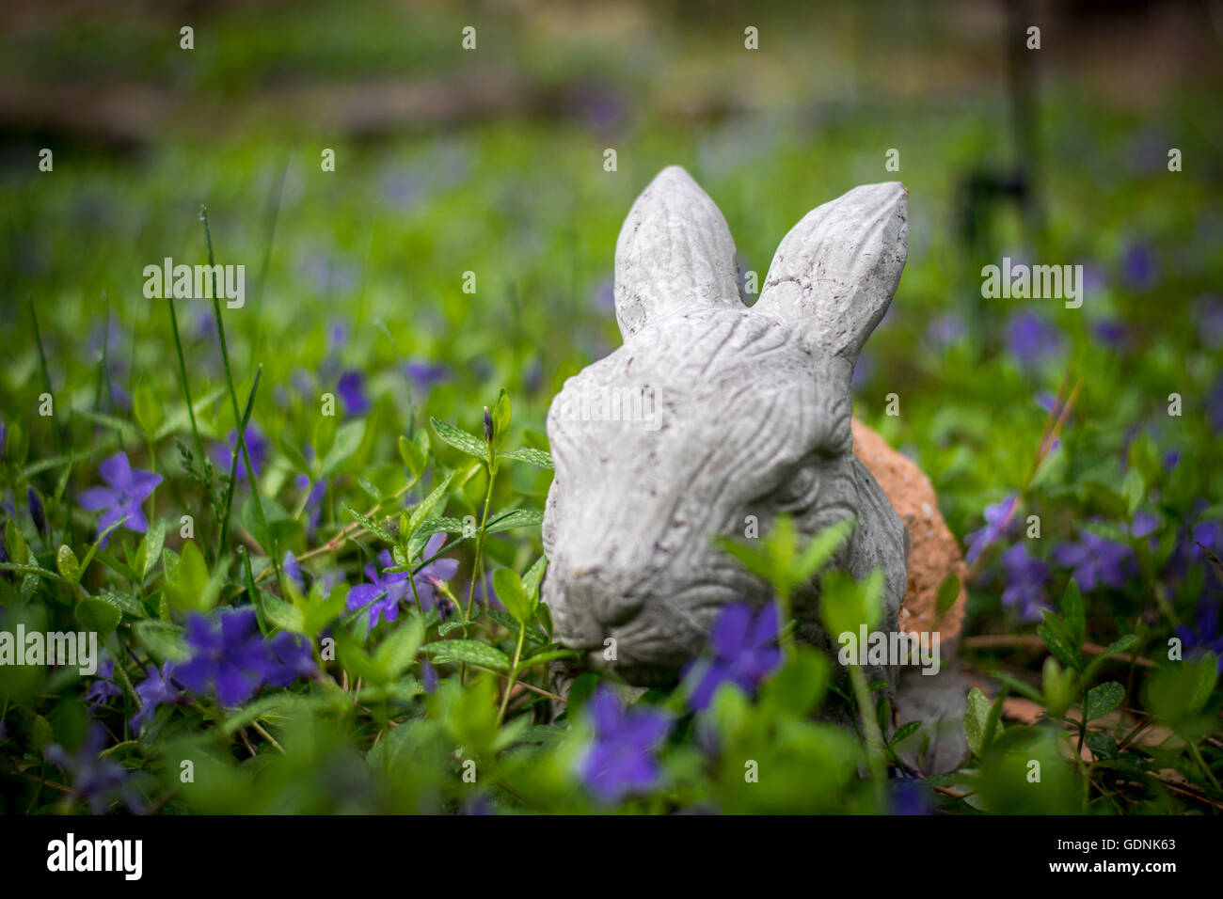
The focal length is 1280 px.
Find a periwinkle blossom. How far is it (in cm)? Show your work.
Pixel: (237, 657)
Edge pixels: (180, 663), (304, 659)
Size in the image = sqrt((304 - 180)^2 + (663 - 659)^2) = 124 px
Real size: about 3.2 cm
Depth = focal length * real size / size in the image = 1280 * 3.2 / 124 = 33.0 cm
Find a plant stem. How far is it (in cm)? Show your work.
Pixel: (232, 400)
Edge pixels: (199, 210), (277, 576)
Size in the image = sqrt((277 - 199)^2 + (576 - 210)^2) = 374 px
Real size: about 12.0 cm
Depth = focal length * real size / size in the image = 1280 * 12.0 / 374 = 41.1 cm
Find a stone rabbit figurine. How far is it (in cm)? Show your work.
Pixel: (720, 431)
Edge pixels: (631, 680), (851, 191)
Size in the image = sqrt((851 - 631)^2 + (680 - 191)^2) = 536 px
Real size: about 14.5 cm
Depth = focal length * real size / size in the image = 1280 * 14.5 / 536 = 34.6 cm
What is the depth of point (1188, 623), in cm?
44.9
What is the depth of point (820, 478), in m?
0.35
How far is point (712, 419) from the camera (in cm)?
33.6
